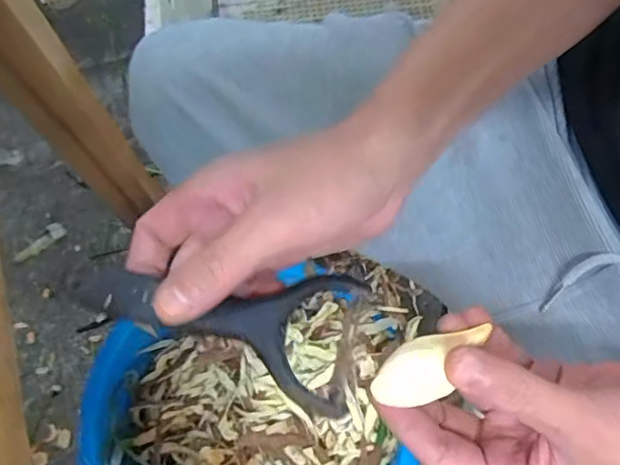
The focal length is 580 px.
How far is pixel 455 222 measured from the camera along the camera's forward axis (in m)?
0.42

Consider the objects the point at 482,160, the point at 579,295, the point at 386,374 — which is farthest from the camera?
the point at 482,160

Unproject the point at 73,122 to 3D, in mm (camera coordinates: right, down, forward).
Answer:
(-248, -115, 609)

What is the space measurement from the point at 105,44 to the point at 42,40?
0.71 m

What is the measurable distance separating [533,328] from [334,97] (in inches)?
8.97

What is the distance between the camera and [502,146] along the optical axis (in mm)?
420

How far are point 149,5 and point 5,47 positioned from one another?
1.223ft

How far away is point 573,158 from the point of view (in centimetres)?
39.0

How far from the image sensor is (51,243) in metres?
1.01

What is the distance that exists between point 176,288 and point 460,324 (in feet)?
0.45

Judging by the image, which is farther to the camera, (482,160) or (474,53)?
(482,160)

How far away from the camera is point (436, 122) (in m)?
0.28

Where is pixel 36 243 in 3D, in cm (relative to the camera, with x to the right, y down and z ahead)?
(-47.4, 2.0, 100.5)

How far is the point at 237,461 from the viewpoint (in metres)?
0.65

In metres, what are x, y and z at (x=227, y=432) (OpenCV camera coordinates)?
(-0.092, 0.223, 0.647)

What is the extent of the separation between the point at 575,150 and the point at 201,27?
1.045 feet

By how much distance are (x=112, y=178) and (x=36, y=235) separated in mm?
392

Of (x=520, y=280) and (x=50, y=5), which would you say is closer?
(x=520, y=280)

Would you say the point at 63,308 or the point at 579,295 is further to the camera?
the point at 63,308

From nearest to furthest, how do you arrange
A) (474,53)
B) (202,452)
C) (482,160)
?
(474,53) → (482,160) → (202,452)

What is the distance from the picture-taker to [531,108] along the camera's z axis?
41.0cm

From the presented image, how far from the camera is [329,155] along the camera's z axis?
0.863 ft

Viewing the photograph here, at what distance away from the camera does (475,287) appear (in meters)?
0.42
